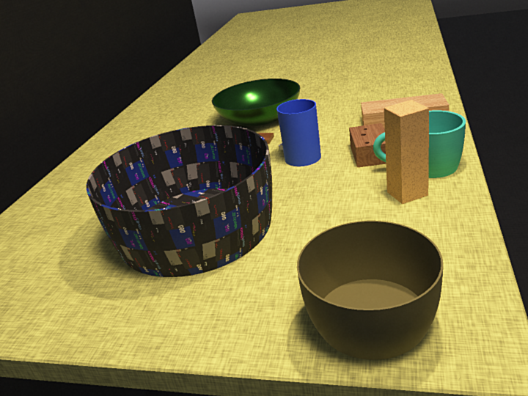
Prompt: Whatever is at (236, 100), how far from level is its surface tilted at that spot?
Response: 52°.

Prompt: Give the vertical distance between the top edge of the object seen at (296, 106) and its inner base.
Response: 79 millimetres.

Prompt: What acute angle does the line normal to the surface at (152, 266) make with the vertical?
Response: 79°.

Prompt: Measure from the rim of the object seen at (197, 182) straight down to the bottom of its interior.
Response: 91 millimetres.

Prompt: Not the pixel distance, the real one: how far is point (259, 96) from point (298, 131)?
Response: 292 millimetres.

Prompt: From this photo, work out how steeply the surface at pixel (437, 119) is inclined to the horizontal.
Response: 89°.

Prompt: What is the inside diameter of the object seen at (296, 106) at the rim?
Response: 54 millimetres.

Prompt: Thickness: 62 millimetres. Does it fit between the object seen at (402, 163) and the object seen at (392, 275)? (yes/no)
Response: Yes.

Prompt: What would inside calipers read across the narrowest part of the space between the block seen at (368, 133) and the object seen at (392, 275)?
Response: 236 millimetres.

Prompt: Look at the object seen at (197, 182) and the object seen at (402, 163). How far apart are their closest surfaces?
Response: 139 millimetres.

